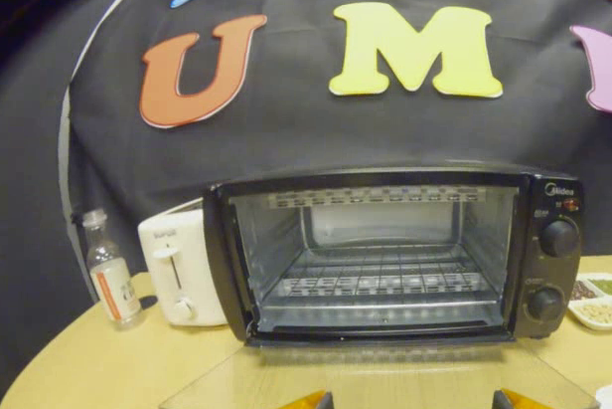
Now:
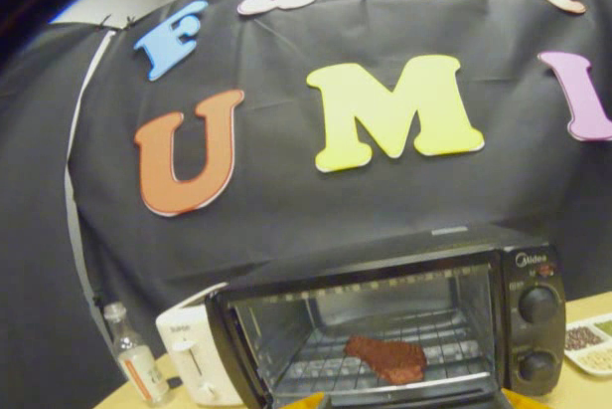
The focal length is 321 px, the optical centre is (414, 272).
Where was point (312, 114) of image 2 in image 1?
[333, 42]
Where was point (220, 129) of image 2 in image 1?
[235, 49]
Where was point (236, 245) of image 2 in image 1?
[231, 162]
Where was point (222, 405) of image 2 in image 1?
[199, 325]
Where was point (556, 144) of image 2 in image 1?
[573, 108]
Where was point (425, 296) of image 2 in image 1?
[428, 225]
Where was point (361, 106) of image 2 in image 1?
[385, 41]
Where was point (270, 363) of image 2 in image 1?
[262, 274]
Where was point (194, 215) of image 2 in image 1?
[191, 128]
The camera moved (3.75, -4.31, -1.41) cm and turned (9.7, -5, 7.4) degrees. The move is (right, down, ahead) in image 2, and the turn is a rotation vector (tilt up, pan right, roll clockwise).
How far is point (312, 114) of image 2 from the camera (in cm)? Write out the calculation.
In image 1: (333, 42)
Lens distortion: too large to triangulate
Depth by eye: about 57.9 cm
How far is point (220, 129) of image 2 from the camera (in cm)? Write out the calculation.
In image 1: (235, 49)
Lens distortion: too large to triangulate
Depth by eye: about 54.8 cm
